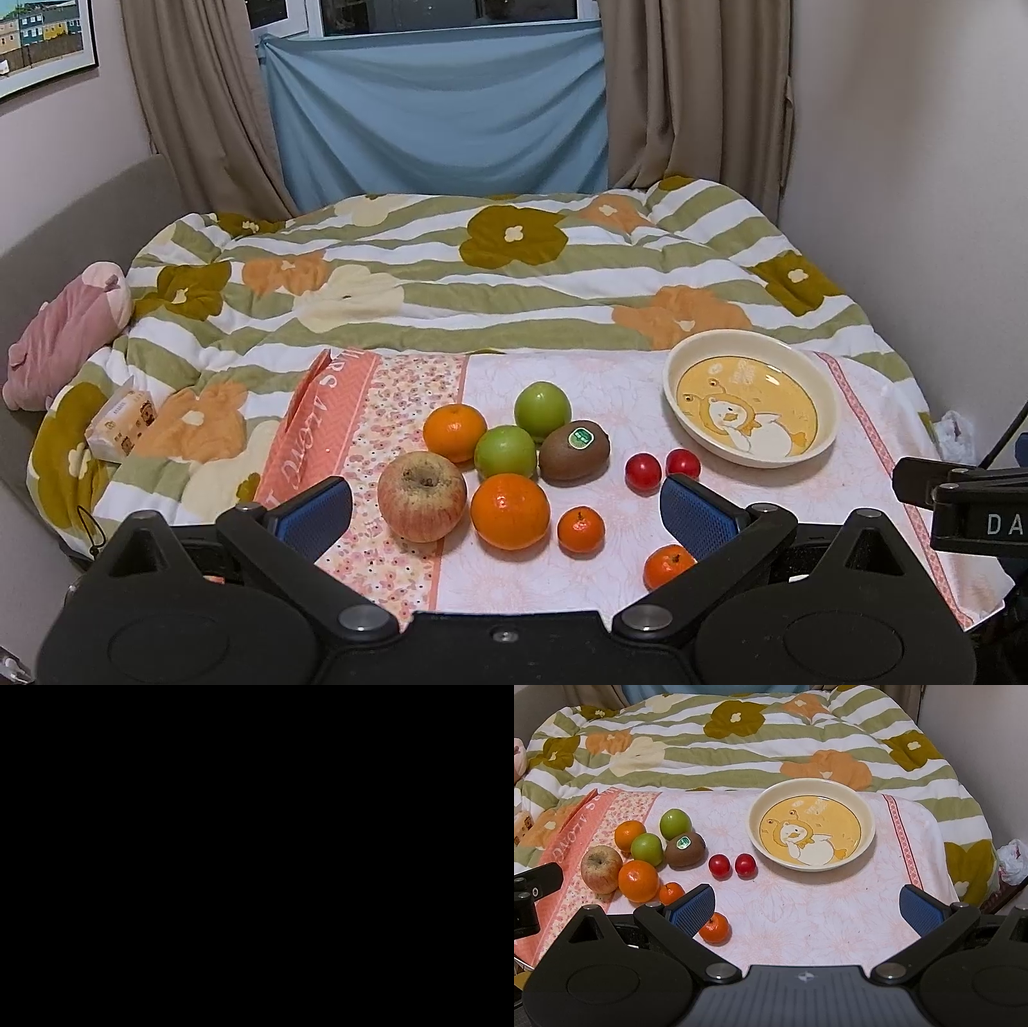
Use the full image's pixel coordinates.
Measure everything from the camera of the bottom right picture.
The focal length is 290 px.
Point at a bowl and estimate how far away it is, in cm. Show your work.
Pixel: (762, 843)
Opposite edges: (747, 827), (874, 822)
Apparent size = sqrt((874 - 747)^2 + (827 - 822)^2) = 127 px
Real size: about 19.5 cm
Depth = focal length * real size / apparent size = 290 * 19.5 / 127 = 44.5 cm
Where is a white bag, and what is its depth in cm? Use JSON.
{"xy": [1014, 857], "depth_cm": 75.3}
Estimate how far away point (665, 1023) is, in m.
0.038
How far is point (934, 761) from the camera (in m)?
0.875
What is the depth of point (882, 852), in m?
0.438
